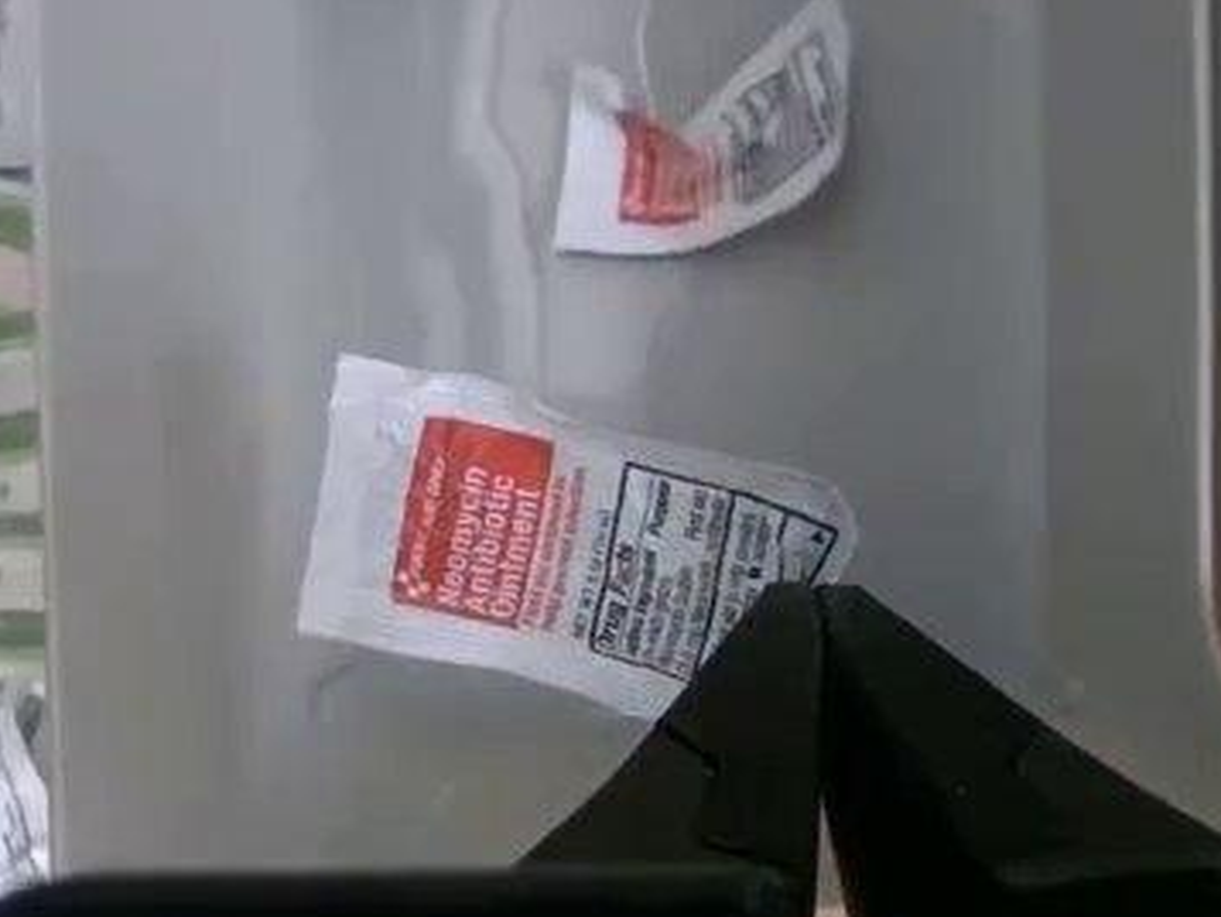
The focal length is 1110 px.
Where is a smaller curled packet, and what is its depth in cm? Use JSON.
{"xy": [730, 176], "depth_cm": 19.3}
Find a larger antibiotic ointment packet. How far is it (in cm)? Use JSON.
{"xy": [572, 532], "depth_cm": 19.4}
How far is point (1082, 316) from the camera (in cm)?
18.1
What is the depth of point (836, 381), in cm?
19.6
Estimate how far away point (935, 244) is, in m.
0.196
